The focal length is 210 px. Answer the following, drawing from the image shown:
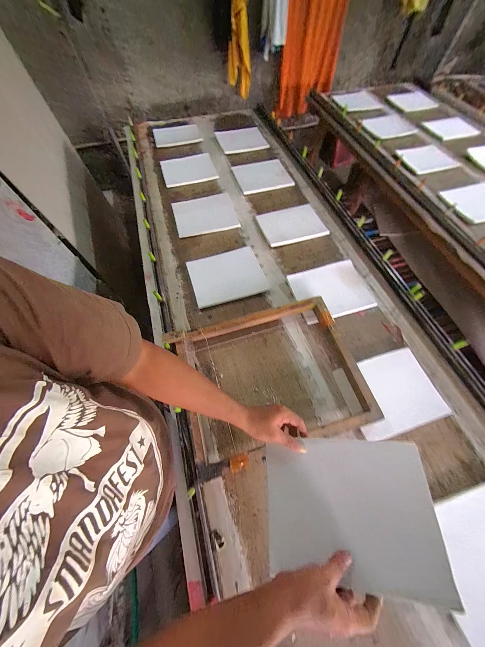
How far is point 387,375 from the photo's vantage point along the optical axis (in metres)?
0.606

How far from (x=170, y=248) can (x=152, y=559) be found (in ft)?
3.484

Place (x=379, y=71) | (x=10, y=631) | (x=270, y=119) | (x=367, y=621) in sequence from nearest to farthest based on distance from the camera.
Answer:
(x=10, y=631)
(x=367, y=621)
(x=270, y=119)
(x=379, y=71)

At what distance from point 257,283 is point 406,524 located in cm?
67.6

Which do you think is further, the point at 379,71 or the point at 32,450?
the point at 379,71

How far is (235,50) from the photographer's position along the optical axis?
1229 millimetres

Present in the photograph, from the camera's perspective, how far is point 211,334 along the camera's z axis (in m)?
0.673

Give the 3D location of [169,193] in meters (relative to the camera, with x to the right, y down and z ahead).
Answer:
(-0.340, -0.607, 0.984)

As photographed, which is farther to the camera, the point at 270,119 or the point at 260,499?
the point at 270,119

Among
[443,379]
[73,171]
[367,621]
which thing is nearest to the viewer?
[367,621]

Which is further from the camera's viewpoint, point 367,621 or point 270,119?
point 270,119

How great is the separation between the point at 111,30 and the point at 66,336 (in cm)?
191.7

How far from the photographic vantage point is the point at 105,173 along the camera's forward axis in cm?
165.5

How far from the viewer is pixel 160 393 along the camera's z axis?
1.307 feet

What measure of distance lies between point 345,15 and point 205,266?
194.2cm

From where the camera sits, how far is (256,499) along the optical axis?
0.518 m

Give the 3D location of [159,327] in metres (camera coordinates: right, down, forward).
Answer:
(-0.281, 0.015, 0.713)

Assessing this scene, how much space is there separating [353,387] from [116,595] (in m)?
0.889

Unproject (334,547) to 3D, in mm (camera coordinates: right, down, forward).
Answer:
(160, 388, 364)

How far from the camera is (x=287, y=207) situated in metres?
0.942

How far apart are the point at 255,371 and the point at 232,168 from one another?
0.972m

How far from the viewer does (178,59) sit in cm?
129.9

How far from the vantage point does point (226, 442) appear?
57.7 centimetres
